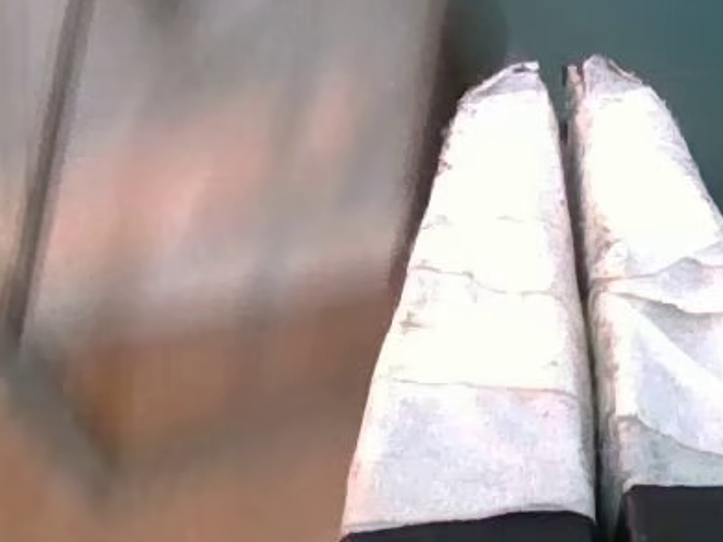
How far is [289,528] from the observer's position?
32.21 inches

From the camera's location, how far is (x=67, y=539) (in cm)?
82.4

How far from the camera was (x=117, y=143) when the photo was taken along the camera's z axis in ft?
3.136

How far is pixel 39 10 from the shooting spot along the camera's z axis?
1022 mm

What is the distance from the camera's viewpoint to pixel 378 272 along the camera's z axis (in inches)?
34.97

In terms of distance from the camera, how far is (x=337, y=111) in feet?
3.144

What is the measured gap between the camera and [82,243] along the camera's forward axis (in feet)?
3.017

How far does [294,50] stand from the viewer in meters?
0.987

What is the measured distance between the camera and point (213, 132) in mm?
956
